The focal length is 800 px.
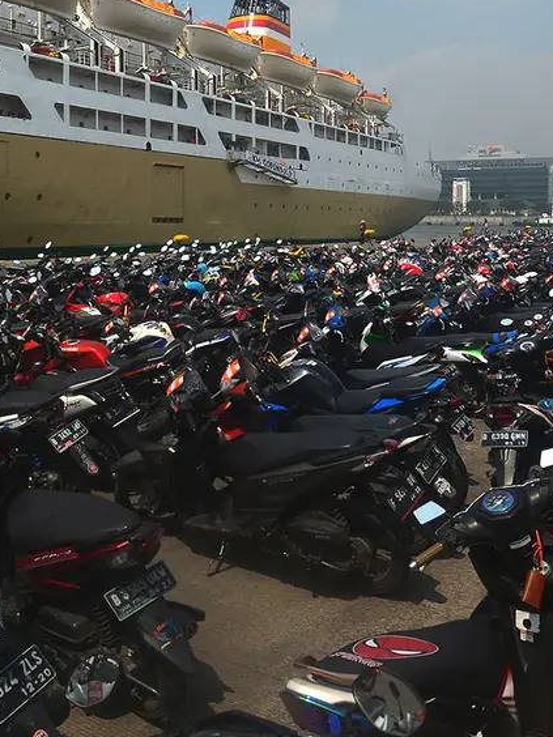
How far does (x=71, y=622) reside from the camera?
10.0 feet

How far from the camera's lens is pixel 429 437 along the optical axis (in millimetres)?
4557

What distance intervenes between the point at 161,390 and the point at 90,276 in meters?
7.29

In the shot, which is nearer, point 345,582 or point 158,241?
point 345,582

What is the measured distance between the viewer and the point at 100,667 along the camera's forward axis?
2.91m

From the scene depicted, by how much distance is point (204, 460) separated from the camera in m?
4.92

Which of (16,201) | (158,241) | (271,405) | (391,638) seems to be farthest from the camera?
(158,241)

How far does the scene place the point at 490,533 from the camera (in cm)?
264

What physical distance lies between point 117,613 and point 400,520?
70.6 inches

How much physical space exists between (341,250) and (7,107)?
43.4ft

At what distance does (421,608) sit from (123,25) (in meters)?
31.7

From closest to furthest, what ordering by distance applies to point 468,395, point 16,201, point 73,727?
1. point 73,727
2. point 468,395
3. point 16,201

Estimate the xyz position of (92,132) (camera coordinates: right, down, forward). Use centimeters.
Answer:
(-679, -869, 2891)

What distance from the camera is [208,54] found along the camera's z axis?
120 ft

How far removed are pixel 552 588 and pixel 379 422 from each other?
2141 mm

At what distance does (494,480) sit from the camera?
5532 mm

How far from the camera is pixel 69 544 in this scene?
3006 mm

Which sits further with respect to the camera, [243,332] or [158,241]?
[158,241]

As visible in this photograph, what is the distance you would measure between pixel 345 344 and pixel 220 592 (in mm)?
5211

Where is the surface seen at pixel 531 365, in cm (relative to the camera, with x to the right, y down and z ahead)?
(229, -3, 761)

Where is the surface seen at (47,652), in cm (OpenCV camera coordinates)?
(-82, 102, 280)

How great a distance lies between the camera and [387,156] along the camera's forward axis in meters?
52.4

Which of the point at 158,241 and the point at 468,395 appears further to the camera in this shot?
the point at 158,241
